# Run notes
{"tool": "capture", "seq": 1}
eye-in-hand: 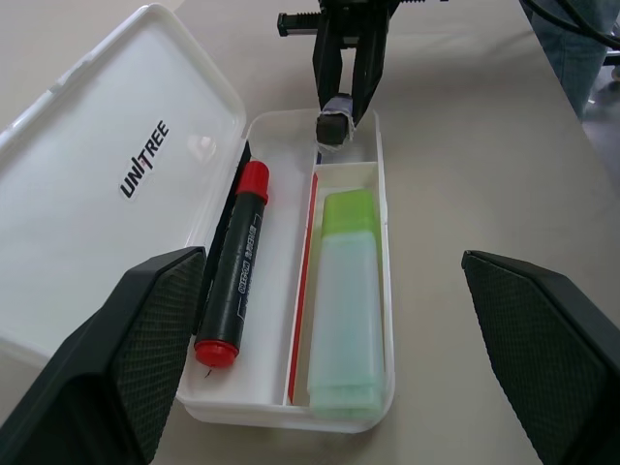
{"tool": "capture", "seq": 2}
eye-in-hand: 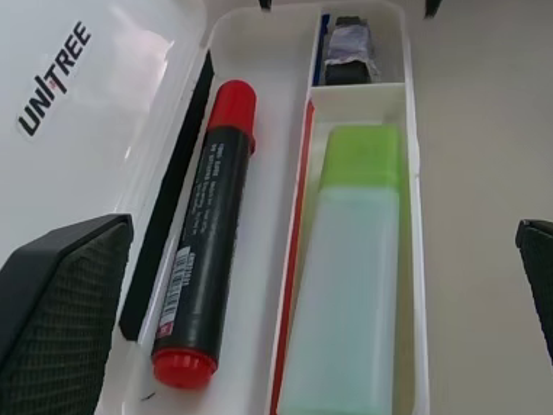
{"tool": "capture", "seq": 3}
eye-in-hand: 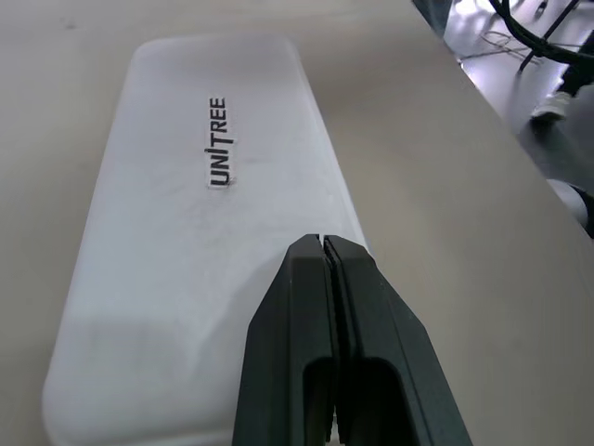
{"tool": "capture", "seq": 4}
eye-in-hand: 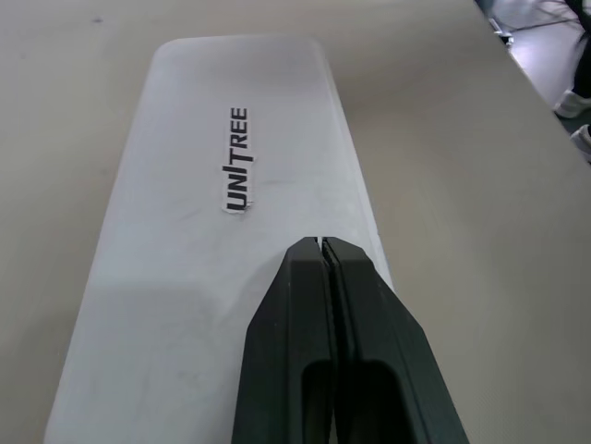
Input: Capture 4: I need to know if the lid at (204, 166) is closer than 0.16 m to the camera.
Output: yes
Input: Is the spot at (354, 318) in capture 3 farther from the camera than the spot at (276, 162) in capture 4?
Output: no
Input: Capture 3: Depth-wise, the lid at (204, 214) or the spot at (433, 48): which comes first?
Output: lid at (204, 214)
